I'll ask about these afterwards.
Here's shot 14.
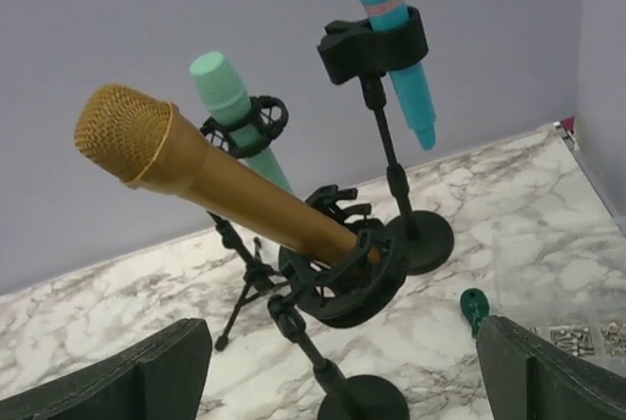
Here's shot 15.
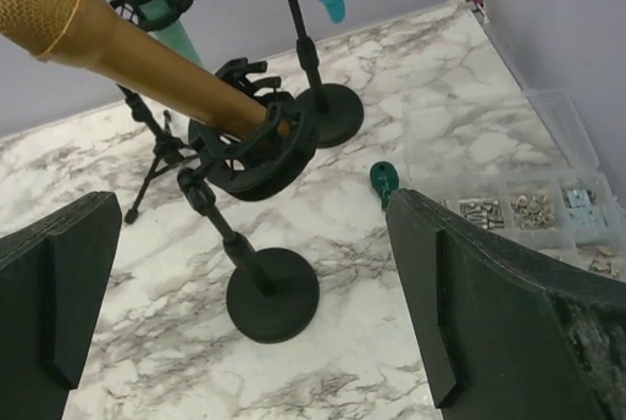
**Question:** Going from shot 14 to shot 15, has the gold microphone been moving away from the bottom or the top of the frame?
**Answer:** The bottom

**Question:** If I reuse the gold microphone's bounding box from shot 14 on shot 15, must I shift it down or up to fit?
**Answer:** Up

